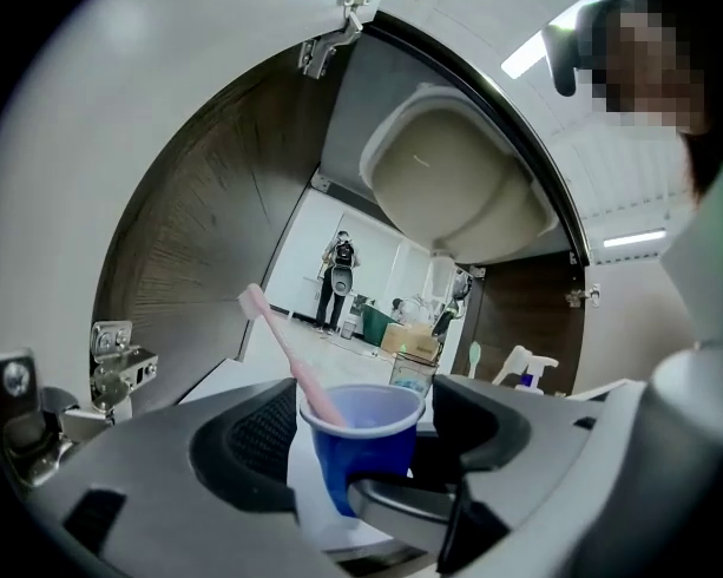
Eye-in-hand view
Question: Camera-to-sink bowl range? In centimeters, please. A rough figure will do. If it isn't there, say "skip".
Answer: 27

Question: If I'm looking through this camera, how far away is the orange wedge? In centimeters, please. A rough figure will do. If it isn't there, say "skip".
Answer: skip

